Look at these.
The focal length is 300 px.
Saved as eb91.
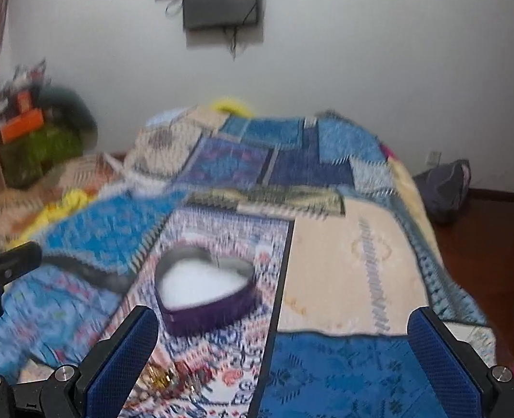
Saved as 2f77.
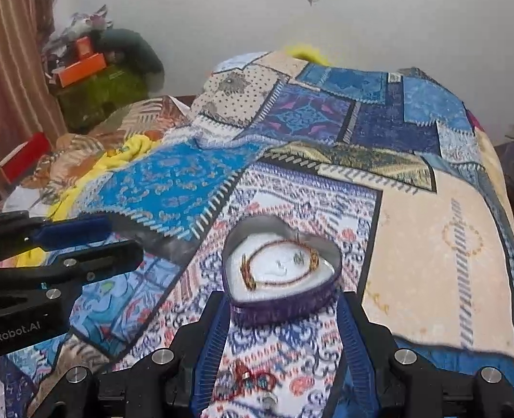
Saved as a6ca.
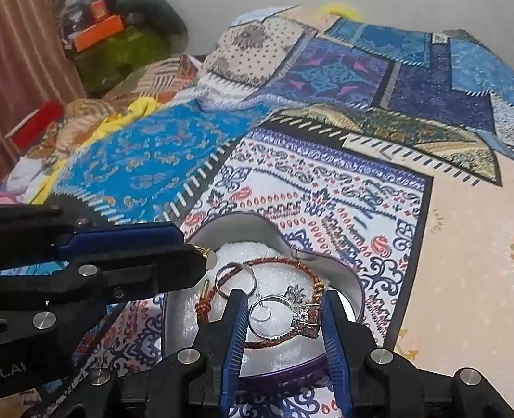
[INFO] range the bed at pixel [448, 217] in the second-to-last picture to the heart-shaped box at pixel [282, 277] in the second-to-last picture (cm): 22
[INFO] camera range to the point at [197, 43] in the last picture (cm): 156
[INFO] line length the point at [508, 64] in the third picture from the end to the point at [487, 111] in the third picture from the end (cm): 36
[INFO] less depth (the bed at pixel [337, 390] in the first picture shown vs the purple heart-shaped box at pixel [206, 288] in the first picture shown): bed
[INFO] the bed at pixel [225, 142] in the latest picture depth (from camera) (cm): 28
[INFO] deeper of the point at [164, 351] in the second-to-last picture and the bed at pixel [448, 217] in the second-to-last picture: bed at pixel [448, 217] in the second-to-last picture
